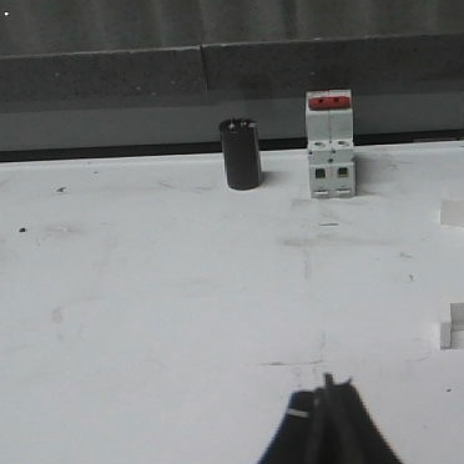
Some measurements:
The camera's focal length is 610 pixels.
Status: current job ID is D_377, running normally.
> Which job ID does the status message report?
The status message reports job ID D_377.
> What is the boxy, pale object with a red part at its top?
It is a circuit breaker.
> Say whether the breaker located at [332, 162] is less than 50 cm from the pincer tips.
yes
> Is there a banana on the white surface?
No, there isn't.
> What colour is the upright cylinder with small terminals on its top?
The cylinder is black.
